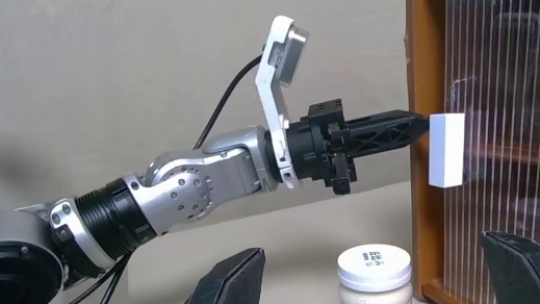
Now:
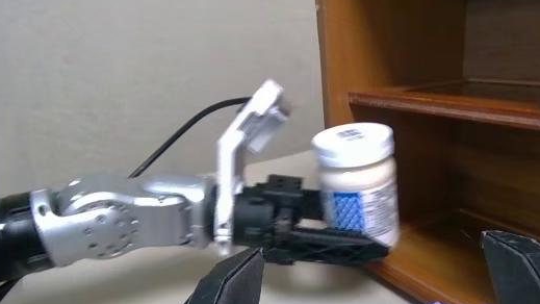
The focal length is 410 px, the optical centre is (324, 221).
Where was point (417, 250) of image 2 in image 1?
hidden
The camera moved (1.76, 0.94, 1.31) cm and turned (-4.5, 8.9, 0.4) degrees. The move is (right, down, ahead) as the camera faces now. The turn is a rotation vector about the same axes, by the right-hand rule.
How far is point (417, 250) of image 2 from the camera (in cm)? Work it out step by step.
In image 1: hidden, so can't triangulate
Estimated depth ~ 37.5 cm
